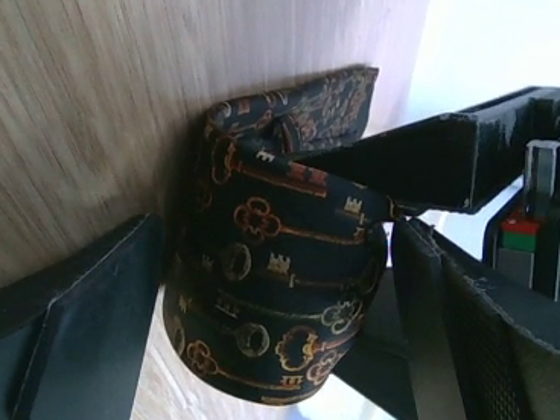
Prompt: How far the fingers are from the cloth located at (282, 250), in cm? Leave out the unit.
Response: 1.9

